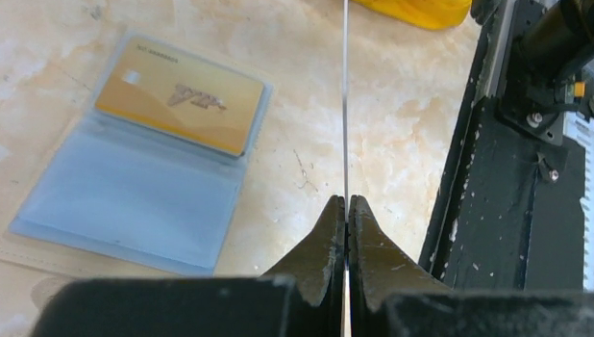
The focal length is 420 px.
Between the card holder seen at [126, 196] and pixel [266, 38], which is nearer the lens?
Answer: card holder seen at [126, 196]
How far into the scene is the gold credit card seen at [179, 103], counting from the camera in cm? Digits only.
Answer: 26.0
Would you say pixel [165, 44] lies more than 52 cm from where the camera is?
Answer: No
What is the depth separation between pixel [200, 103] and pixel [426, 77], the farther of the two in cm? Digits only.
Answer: 8.7
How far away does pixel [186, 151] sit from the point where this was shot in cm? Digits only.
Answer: 25.3
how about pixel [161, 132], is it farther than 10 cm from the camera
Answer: Yes
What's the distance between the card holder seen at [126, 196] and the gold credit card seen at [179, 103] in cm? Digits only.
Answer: 6.4
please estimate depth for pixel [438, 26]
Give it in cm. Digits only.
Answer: 37.2
